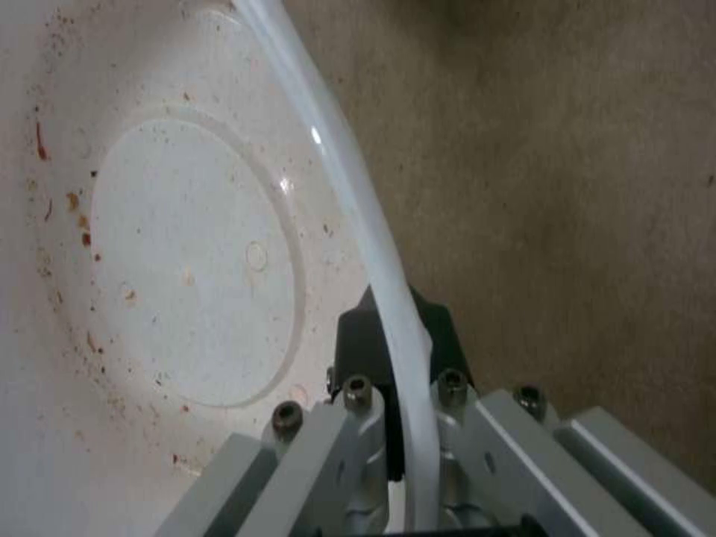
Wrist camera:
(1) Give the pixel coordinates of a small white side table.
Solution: Can't see any small white side table
(2) At which pixel can you see the container, and how far away, in centimeters?
Solution: [193, 254], 16 centimeters
(3) What is the distance between the camera and the spot at [34, 146] (centimeters)? Round it.
Solution: 16
